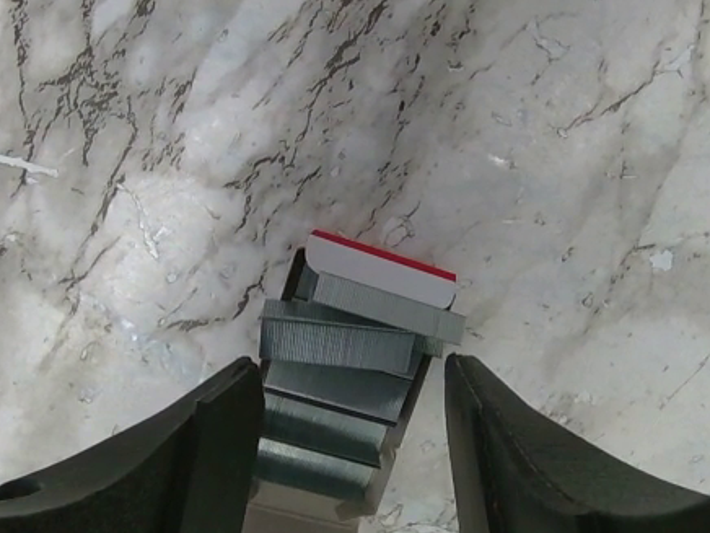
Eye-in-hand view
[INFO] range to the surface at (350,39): 15.1 cm
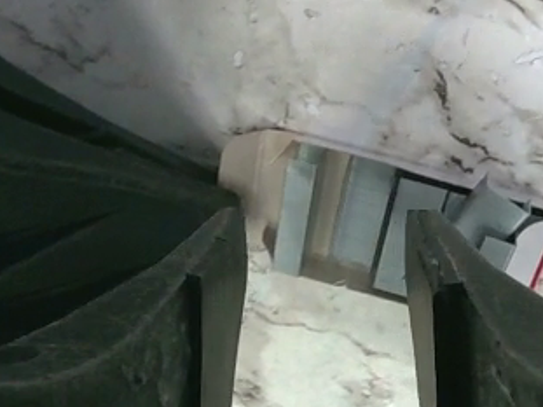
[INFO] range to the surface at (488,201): 16.7 cm
